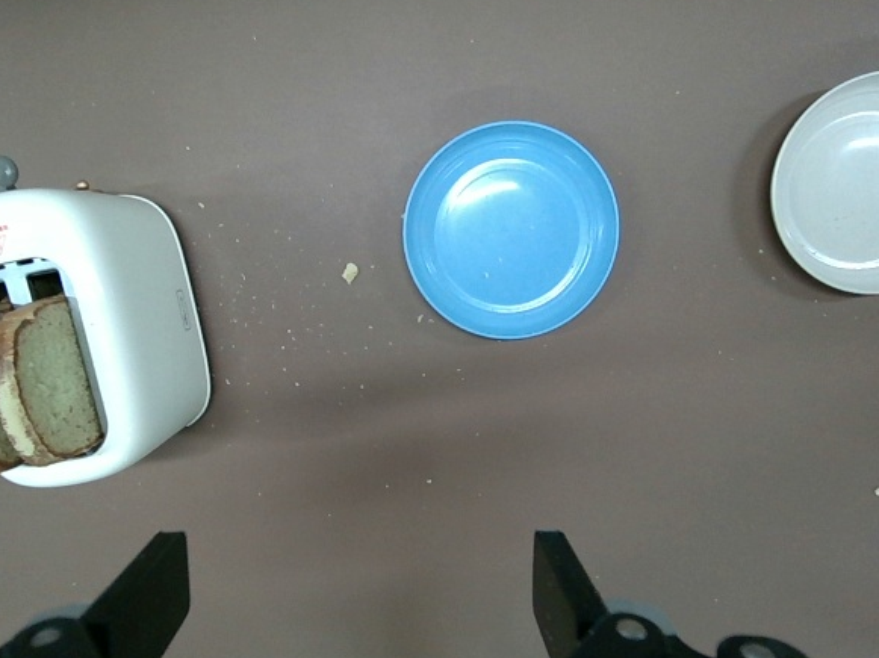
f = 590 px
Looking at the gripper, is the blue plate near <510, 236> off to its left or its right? right
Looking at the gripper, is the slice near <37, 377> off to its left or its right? left
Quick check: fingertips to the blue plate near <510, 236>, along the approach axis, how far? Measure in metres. 0.40
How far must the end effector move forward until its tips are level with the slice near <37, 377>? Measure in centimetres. 21
